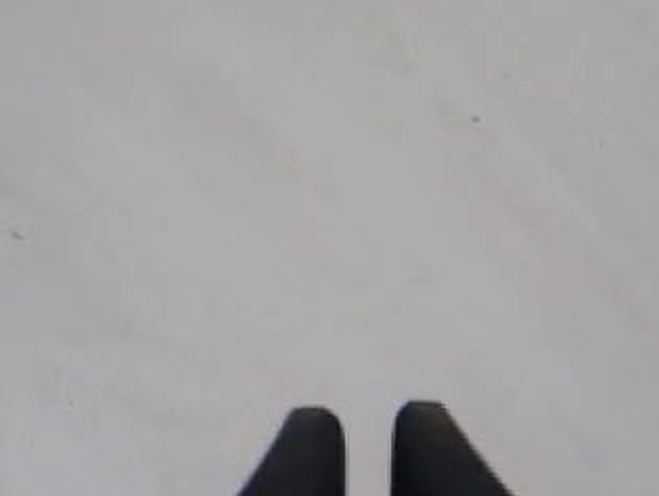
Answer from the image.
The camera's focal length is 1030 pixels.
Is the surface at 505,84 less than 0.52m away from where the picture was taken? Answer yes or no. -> Yes.
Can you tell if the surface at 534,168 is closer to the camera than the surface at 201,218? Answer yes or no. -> No.
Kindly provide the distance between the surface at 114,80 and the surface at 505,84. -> 0.169m.
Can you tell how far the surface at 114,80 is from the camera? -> 0.312m.
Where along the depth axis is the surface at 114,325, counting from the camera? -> 0.295m.
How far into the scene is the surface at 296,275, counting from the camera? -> 0.335m.
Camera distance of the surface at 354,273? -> 0.349m.
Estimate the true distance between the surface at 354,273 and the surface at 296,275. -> 0.024m.
